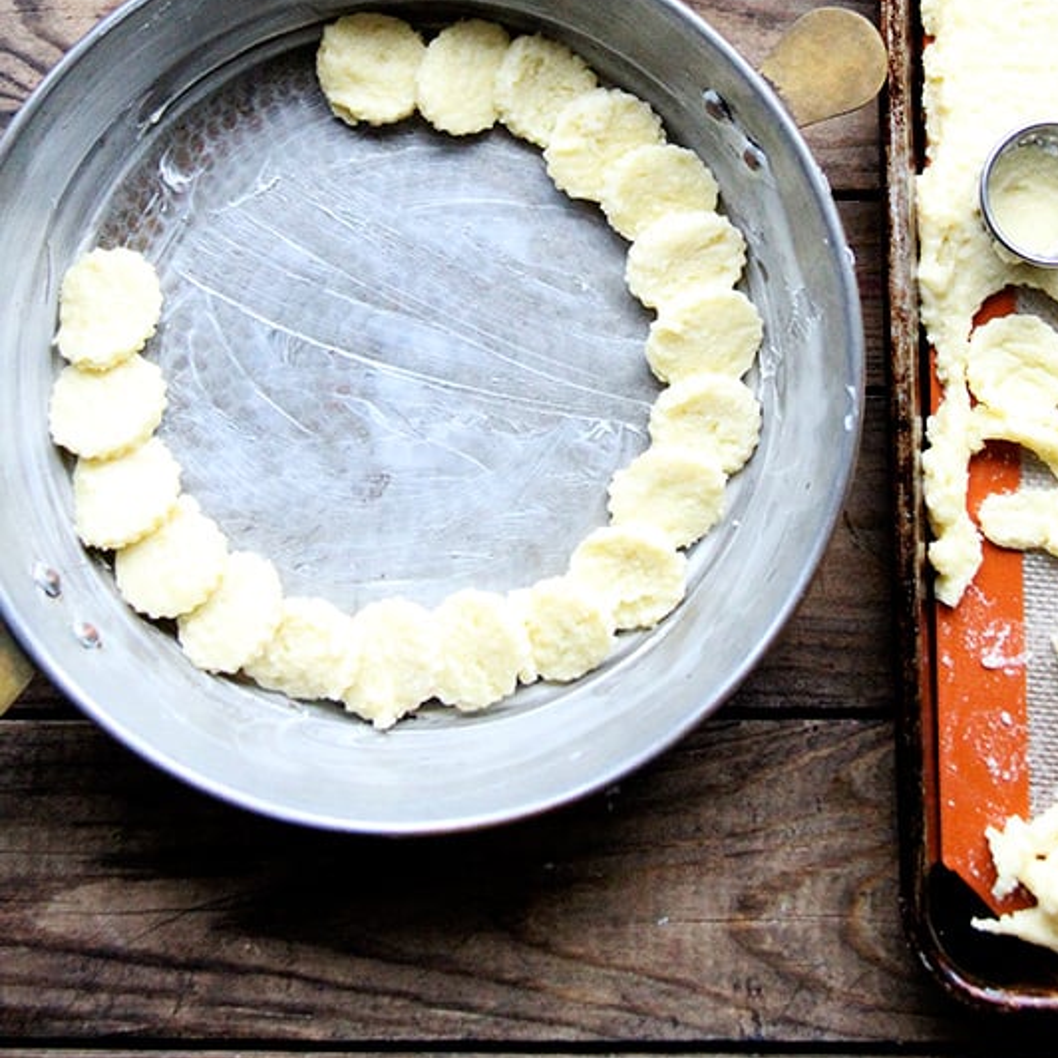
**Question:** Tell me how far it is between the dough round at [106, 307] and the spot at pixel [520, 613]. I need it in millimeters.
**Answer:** 146 millimeters

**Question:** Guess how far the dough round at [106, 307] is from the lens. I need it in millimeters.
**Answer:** 730 millimeters

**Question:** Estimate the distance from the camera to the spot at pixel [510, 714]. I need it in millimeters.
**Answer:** 721 millimeters

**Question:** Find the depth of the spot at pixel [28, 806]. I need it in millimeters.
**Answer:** 733 millimeters

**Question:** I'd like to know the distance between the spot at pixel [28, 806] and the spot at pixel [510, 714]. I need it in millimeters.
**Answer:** 142 millimeters

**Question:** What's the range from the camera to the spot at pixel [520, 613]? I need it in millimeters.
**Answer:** 721 millimeters

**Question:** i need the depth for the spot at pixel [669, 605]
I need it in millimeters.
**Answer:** 720 millimeters

